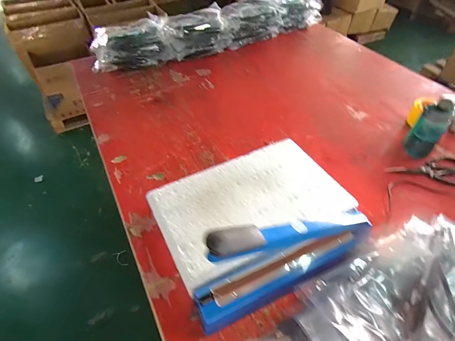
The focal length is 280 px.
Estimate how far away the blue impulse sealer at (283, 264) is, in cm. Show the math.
Edge pixels: (193, 299), (361, 212)
Real span ~ 34.8 cm
Span in pixels = sqrt((361 - 193)**2 + (299 - 212)**2) = 189 px
Depth = focal length * real span / span in pixels = 280 * 34.8 / 189 = 51.6 cm
